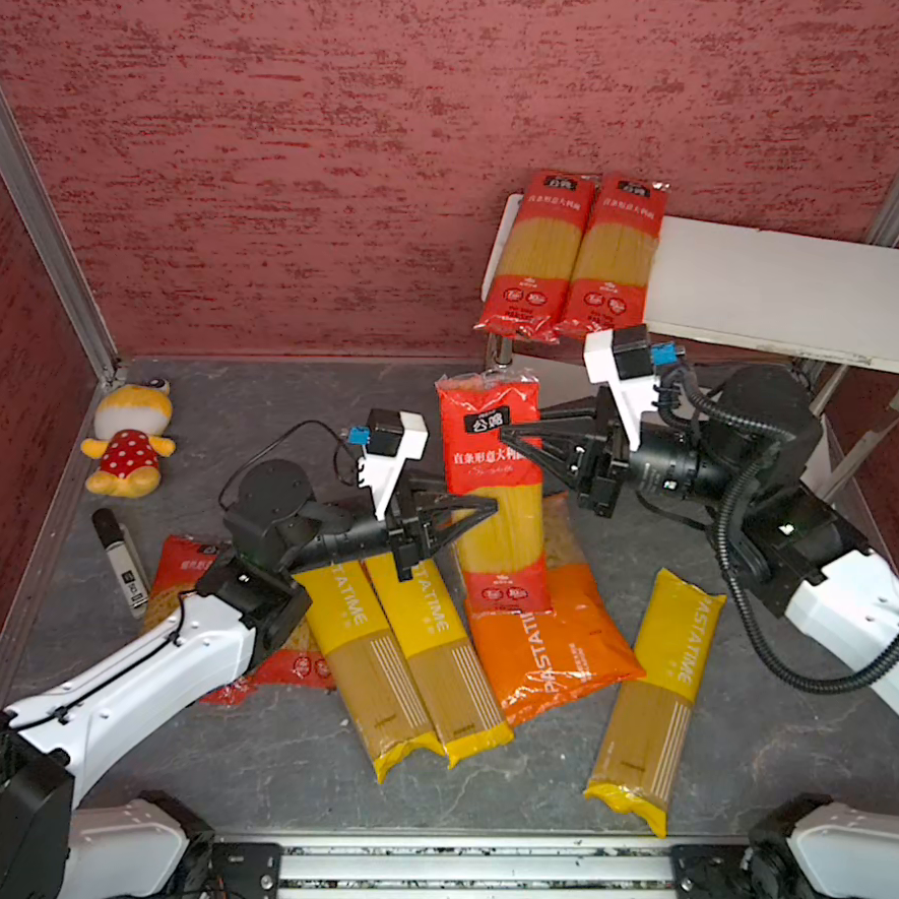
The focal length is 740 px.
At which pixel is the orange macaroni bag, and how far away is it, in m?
(573, 646), 0.883 m
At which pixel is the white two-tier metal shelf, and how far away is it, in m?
(810, 303), 1.327 m
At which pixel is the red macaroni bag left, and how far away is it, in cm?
(299, 662), 87.0 cm
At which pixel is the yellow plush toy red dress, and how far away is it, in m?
(130, 443), 1.044 m
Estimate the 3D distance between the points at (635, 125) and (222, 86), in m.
0.519
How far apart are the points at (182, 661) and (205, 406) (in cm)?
70.3
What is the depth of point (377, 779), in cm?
79.2
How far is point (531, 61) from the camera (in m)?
0.874
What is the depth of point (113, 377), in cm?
124.0
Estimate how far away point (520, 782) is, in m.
0.822
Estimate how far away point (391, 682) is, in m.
0.839
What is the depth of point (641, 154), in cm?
96.9
